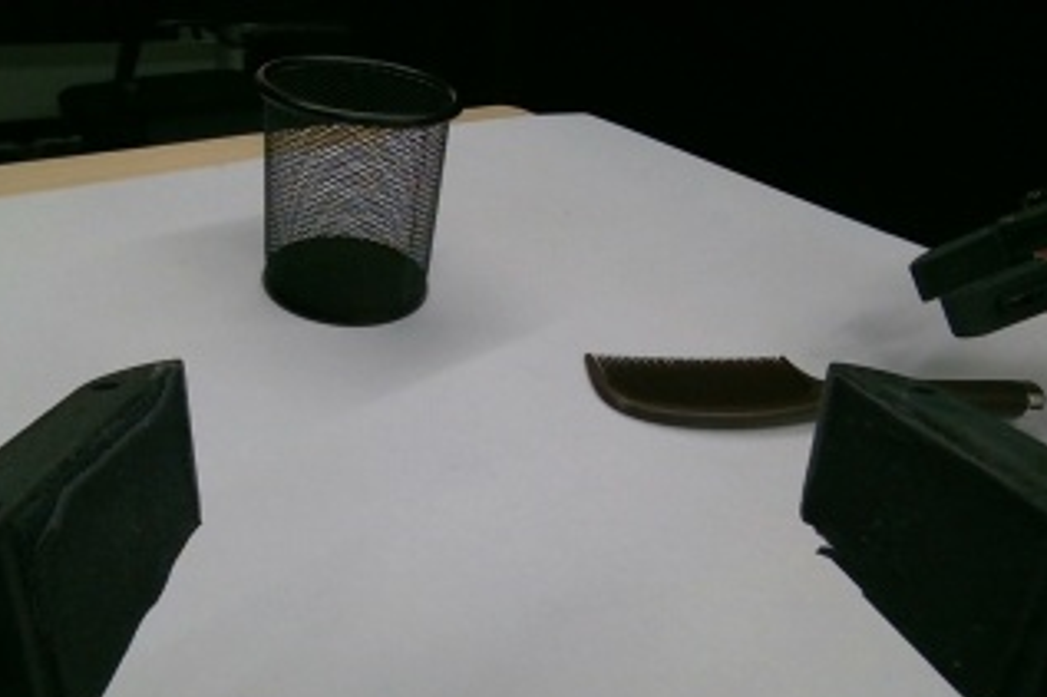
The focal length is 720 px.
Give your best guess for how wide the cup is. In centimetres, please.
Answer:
I'd estimate 7.6 centimeters.
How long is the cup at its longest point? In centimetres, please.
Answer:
13.0 centimeters.
